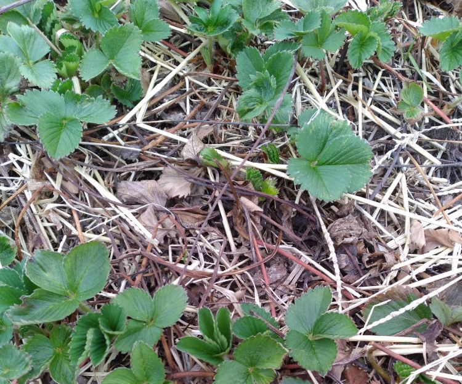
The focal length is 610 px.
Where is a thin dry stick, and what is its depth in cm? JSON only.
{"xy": [240, 165], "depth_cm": 58.1}
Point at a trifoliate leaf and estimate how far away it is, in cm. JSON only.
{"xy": [58, 116], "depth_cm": 57.4}
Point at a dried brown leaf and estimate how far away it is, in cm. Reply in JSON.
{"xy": [141, 192], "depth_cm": 58.1}
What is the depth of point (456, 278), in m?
0.56
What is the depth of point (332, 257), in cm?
56.4
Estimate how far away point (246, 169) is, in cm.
58.9
